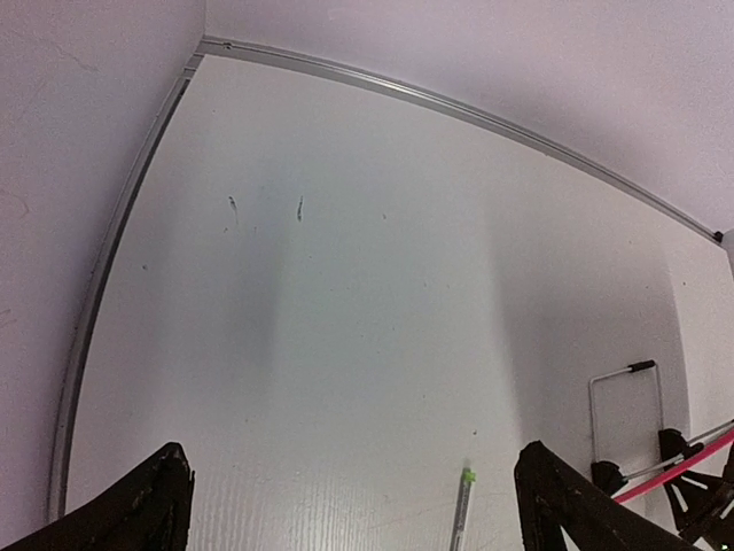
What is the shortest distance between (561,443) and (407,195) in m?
0.310

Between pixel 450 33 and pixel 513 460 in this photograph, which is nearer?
pixel 513 460

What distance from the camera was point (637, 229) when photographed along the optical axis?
1.694ft

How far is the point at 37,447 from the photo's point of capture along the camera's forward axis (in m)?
0.208

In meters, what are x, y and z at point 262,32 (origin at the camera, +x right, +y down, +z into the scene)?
(-0.122, -0.303, 0.430)

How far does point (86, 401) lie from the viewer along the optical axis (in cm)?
24.6

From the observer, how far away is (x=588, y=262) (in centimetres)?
44.7

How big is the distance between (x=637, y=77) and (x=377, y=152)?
389mm

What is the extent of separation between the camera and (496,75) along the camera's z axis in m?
0.457

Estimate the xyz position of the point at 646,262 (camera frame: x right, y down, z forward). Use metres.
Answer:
(0.451, -0.010, 0.494)

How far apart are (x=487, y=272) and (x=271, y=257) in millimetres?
218

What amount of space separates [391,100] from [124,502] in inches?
18.47

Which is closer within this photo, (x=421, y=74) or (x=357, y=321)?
(x=357, y=321)

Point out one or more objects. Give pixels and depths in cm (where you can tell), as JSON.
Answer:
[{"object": "thin wire stand", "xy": [627, 402]}, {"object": "metal rail", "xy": [459, 109], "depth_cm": 48.1}]

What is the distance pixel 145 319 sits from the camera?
0.929 ft

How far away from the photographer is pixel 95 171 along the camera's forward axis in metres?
0.261

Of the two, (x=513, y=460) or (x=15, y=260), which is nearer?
(x=15, y=260)

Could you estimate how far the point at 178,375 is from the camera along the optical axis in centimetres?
27.6
